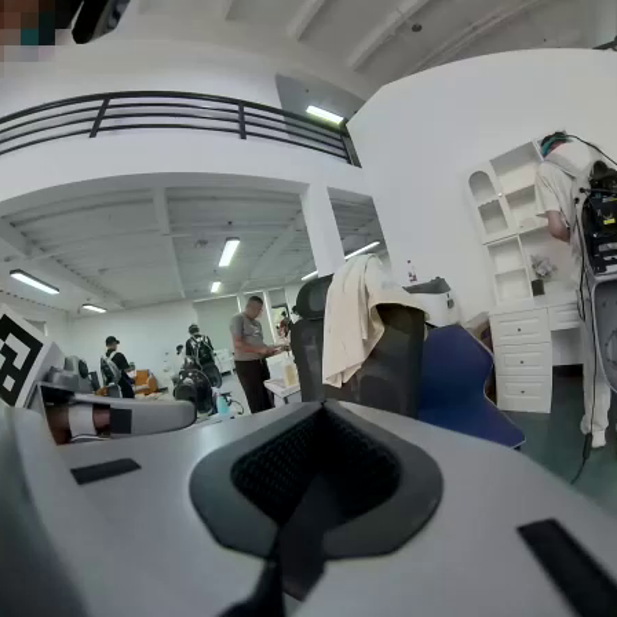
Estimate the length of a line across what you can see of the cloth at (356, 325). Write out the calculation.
True span: about 22.3 cm
Endpoints: (327, 295), (375, 345)
Apparent span = sqrt((375 - 327)^2 + (345 - 295)^2) = 69 px
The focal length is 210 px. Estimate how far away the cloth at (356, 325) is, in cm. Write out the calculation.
Distance = focal length * true span / apparent span = 210 * 22.3 / 69 = 67.9 cm
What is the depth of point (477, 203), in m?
1.433
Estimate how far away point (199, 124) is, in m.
1.597
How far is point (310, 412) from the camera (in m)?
0.097
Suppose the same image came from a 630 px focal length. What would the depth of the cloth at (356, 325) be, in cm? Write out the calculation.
Distance = focal length * true span / apparent span = 630 * 22.3 / 69 = 203.6 cm
